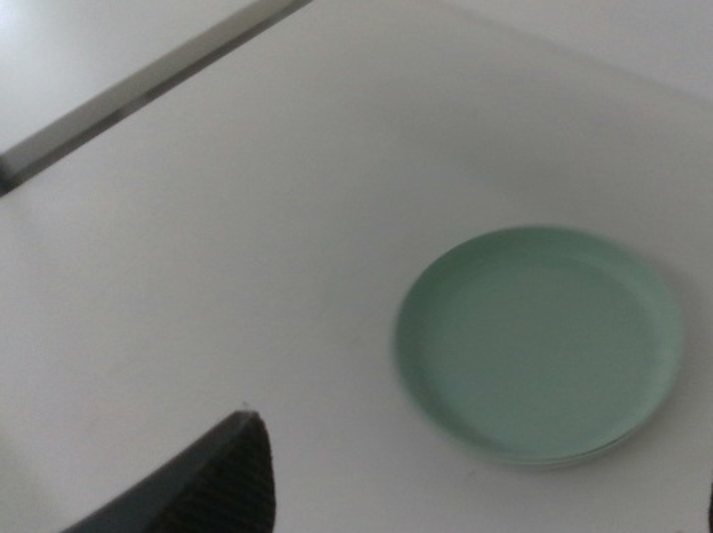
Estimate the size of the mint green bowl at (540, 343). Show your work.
Physical size ≈ 18.3 cm
Edge pixels: (417, 282), (661, 404)
Apparent size = sqrt((661 - 417)^2 + (404 - 282)^2) = 273 px
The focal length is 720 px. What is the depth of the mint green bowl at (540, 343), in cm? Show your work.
Depth = focal length * physical size / apparent size = 720 * 18.3 / 273 = 48.3 cm
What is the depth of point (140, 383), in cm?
50.8
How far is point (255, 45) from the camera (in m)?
0.804
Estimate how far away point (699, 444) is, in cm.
43.4
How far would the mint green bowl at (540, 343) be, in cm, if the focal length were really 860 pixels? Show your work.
Depth = focal length * physical size / apparent size = 860 * 18.3 / 273 = 57.6 cm
